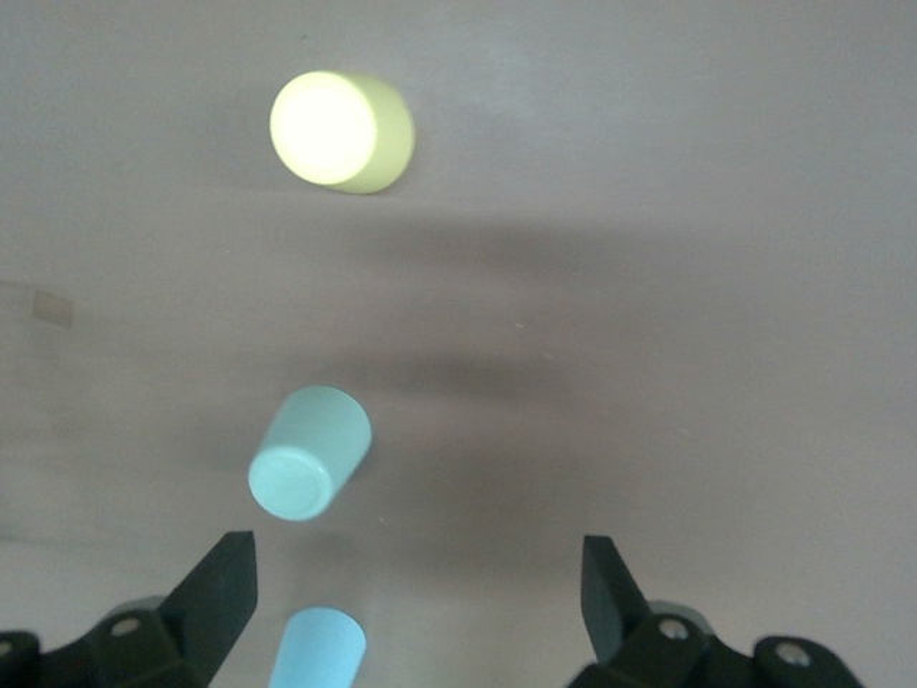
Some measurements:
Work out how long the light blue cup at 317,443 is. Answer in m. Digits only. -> 0.099
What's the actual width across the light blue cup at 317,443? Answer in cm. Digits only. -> 6.4
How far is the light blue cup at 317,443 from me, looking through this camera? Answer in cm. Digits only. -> 37.0
